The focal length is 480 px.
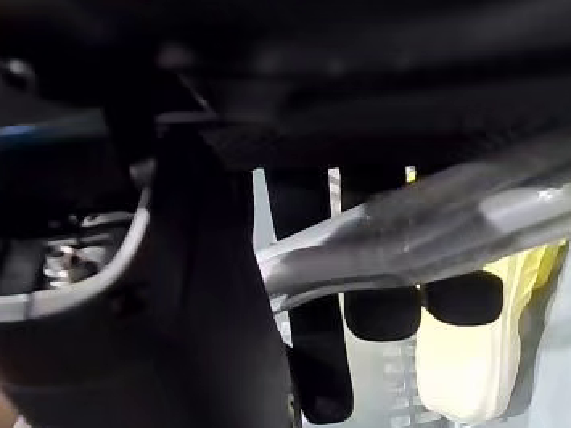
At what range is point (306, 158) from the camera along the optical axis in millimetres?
71

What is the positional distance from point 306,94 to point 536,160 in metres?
0.04

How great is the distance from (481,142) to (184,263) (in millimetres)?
43

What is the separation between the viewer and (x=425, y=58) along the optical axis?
51mm

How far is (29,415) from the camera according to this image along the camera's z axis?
0.06 m

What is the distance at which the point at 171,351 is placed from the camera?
0.06m

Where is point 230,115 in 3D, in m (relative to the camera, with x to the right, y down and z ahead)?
(-0.006, -0.011, 0.059)

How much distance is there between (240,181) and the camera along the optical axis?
7.5cm

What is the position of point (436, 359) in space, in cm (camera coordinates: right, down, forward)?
(10.5, 10.0, 32.1)

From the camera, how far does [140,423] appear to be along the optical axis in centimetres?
6.1

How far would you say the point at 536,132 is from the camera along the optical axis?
65mm

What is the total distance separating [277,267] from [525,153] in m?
0.05

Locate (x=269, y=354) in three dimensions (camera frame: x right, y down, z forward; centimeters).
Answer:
(-0.2, 2.3, 7.8)

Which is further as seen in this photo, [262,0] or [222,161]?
[222,161]

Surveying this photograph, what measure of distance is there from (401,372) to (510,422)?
0.256 feet

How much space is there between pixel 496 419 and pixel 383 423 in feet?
0.27

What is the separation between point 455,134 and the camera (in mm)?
63

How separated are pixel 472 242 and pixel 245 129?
39 mm

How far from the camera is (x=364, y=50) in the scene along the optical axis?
0.05 meters

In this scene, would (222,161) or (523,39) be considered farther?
(222,161)
